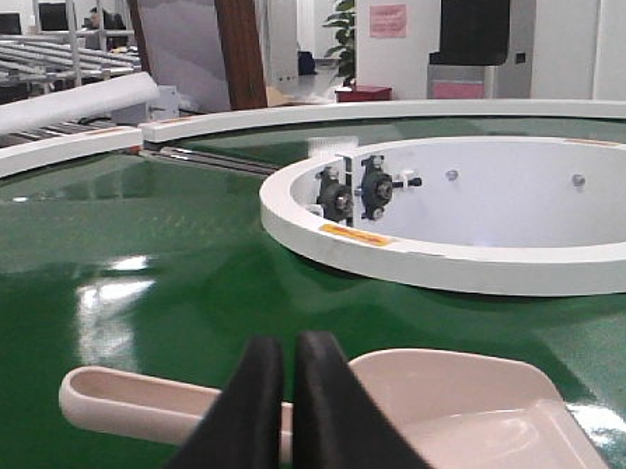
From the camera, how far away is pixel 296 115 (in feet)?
5.333

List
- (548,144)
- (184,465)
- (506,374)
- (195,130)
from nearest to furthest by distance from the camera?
(184,465), (506,374), (548,144), (195,130)

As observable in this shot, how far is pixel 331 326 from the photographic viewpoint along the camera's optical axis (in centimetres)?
58.0

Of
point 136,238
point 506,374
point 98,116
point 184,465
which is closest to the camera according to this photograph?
point 184,465

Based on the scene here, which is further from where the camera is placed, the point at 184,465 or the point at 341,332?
the point at 341,332

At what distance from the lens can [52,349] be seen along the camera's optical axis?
1.808 feet

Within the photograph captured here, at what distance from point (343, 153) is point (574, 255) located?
0.503 meters

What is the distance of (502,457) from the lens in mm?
406

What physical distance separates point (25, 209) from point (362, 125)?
0.852 meters

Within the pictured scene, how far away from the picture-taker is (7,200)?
0.994 metres

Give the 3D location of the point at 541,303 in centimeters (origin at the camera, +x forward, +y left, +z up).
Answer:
(61.3, -19.7, -5.9)

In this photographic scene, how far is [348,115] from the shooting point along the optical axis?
1.666 metres

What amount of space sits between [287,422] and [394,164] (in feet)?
3.420

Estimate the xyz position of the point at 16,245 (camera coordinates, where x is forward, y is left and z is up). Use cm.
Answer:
(79.7, 34.6, -1.3)

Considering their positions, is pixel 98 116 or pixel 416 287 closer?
pixel 416 287

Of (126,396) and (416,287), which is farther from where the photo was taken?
(416,287)

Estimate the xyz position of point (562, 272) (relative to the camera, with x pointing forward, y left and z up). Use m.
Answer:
(0.611, -0.215, -0.032)

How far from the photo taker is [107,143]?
51.83 inches

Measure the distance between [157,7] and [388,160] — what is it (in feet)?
4.198

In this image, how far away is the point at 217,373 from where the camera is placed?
0.512 m

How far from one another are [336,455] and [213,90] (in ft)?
6.716

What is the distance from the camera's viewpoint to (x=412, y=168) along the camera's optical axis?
1.140m
